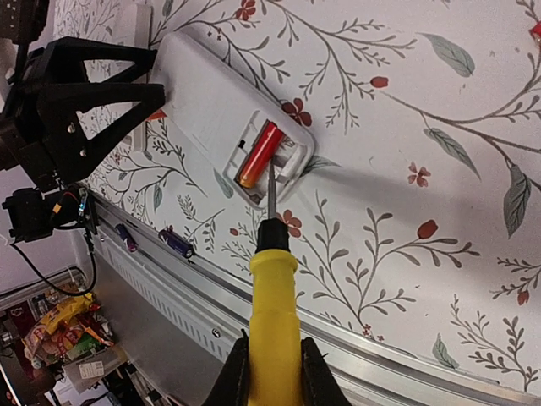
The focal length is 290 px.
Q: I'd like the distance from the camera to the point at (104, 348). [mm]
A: 653 millimeters
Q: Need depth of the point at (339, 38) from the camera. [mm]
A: 120 millimeters
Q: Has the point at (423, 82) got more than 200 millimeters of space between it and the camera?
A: no
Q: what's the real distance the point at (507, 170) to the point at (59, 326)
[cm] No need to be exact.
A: 87 centimeters
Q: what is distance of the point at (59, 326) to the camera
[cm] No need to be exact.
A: 56 centimeters
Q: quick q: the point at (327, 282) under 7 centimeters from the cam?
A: no
